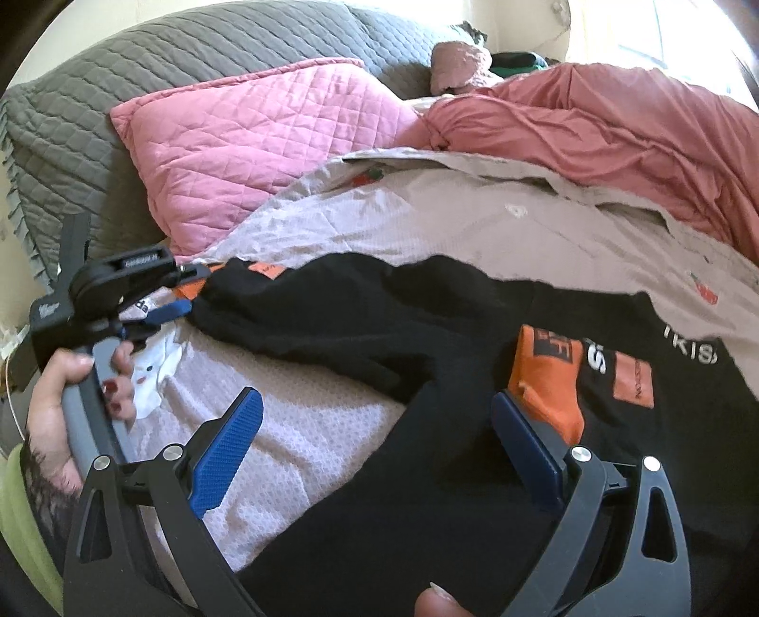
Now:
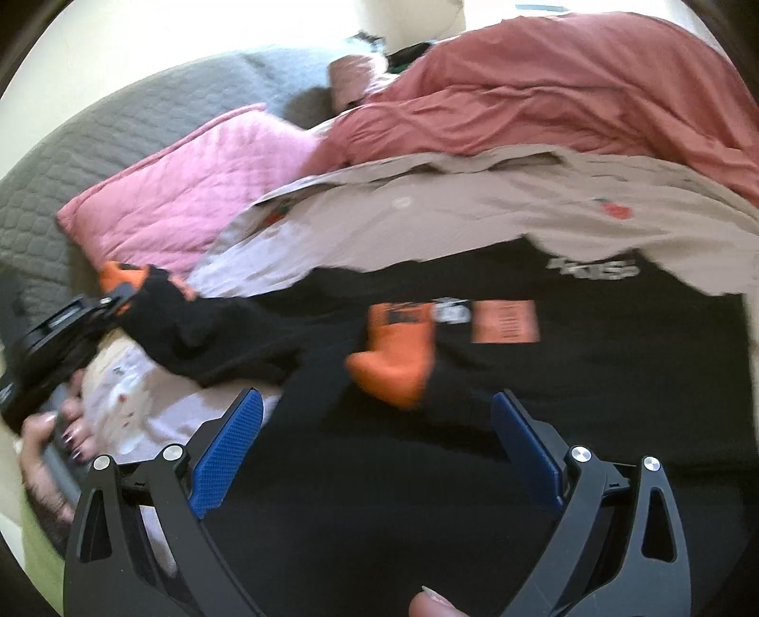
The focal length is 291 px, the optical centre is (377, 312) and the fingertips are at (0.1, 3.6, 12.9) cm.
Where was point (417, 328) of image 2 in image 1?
[570, 368]
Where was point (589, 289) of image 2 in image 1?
[689, 367]
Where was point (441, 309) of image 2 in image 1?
[592, 353]
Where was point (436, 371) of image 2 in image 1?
[587, 421]
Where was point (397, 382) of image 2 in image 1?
[561, 427]
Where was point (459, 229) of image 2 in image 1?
[578, 262]
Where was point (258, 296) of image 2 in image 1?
[356, 267]
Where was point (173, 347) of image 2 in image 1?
[227, 312]
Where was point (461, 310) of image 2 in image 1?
[600, 358]
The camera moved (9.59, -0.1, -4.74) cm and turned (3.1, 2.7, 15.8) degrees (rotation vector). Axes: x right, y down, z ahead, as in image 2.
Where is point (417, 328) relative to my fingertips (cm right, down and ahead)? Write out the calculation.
Same point in image 1: (570, 368)
Lens distortion: too large to triangulate
Estimated depth ~ 21.3 cm
Right of the camera = (x - centre x) * depth / focal length = (417 - 377) * 21.3 / 291 = 2.9 cm
Down from the camera = (y - centre y) * depth / focal length = (328 - 312) * 21.3 / 291 = 1.2 cm
From the fingertips = (right, down, depth) - fingertips = (2.9, 1.2, 21.3) - (0.1, 3.6, 12.9) = (2.8, -2.4, 8.4) cm
Is that point where the fingertips would close? no
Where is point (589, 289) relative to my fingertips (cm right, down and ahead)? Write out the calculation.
Same point in image 1: (689, 367)
Lens distortion: too large to triangulate
Estimated depth ~ 20.2 cm
Right of the camera ~ 18.4 cm
Down from the camera ~ -1.9 cm
From the fingertips = (right, down, depth) - fingertips = (18.4, -1.9, 20.2) - (0.1, 3.6, 12.9) = (18.3, -5.5, 7.3) cm
Is that point where the fingertips would close? no
